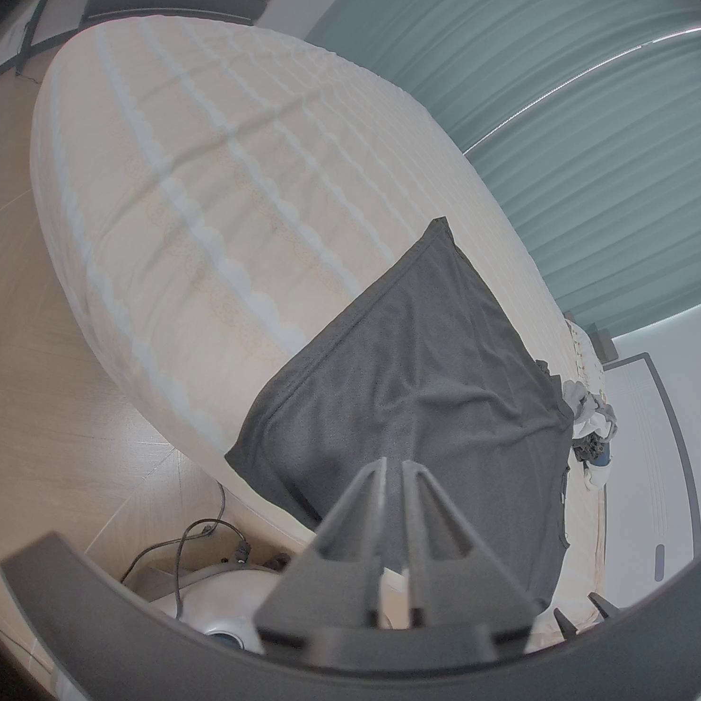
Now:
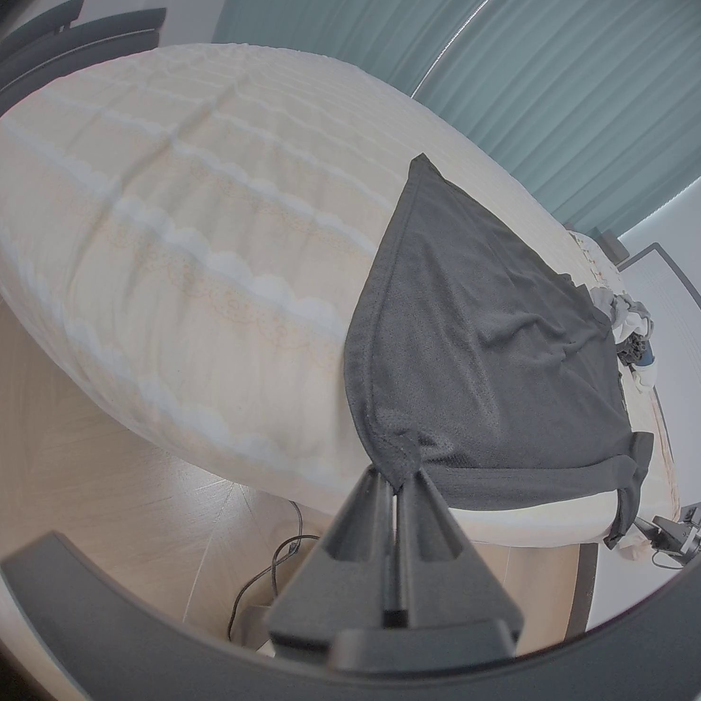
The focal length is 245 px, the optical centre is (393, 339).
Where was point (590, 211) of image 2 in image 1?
[594, 306]
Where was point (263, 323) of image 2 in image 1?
[245, 331]
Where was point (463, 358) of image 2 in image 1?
[402, 412]
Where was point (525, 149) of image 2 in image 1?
[551, 233]
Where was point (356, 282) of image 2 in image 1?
[333, 321]
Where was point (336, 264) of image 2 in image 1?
[322, 301]
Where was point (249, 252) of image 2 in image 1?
[255, 268]
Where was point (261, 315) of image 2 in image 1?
[245, 324]
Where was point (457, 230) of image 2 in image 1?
[445, 298]
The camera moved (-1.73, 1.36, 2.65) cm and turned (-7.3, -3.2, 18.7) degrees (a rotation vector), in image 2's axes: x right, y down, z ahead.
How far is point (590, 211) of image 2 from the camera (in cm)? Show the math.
Same point in image 1: (594, 306)
Lens distortion: too large to triangulate
Depth by eye: about 128.2 cm
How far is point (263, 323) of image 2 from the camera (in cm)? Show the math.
Same point in image 1: (245, 331)
Lens distortion: too large to triangulate
Depth by eye: about 11.3 cm
